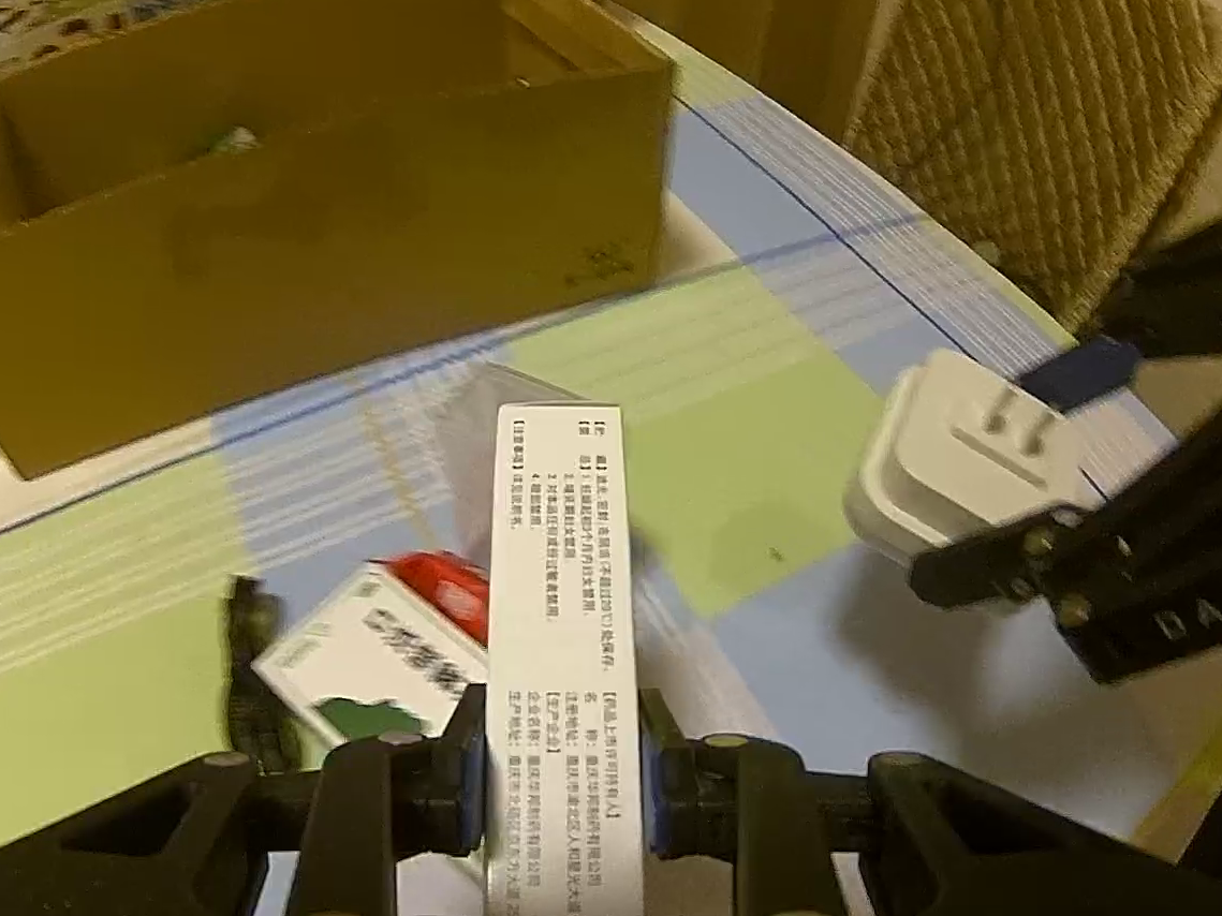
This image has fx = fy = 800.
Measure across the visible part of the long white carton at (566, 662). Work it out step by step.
Actual span ≈ 2.4 cm
Endpoints: (489, 662), (634, 662)
Apparent span = 634 - 489 = 145 px
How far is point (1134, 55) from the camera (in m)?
0.553
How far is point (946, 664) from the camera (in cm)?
28.4
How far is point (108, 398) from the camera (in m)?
0.310
